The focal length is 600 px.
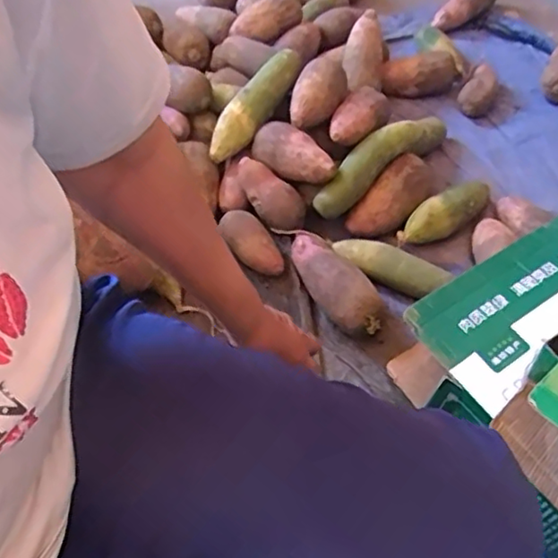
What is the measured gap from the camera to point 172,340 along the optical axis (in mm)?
383

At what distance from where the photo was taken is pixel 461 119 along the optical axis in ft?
3.520

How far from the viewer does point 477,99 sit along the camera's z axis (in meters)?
1.063

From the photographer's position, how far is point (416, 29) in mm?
1188

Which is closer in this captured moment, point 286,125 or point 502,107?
point 286,125

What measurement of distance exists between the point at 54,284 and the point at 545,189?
895mm

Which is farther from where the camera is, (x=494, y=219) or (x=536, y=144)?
(x=536, y=144)

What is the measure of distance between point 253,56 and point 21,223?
0.801 metres

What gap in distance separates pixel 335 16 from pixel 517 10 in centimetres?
40.5

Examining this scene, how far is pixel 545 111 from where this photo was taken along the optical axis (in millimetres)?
1095

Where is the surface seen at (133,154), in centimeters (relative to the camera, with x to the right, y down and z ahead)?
(-9.7, -8.3, 42.7)

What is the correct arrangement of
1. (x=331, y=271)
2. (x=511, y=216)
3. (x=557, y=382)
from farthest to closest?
(x=511, y=216) → (x=331, y=271) → (x=557, y=382)

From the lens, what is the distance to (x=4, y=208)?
25.4cm

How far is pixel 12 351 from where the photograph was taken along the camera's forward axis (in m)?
0.264

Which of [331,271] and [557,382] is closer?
[557,382]

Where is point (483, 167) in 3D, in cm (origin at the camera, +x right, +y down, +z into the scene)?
(34.6, -18.7, 101.6)

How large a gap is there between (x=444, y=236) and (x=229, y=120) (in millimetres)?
361

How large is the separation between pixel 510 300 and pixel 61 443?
539mm

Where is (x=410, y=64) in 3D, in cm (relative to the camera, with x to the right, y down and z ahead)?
(23.1, -37.2, 106.9)

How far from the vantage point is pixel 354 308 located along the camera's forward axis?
0.786 m

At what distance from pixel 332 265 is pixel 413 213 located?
0.560 feet

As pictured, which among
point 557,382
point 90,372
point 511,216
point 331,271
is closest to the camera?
point 90,372

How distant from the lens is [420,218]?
0.898 m
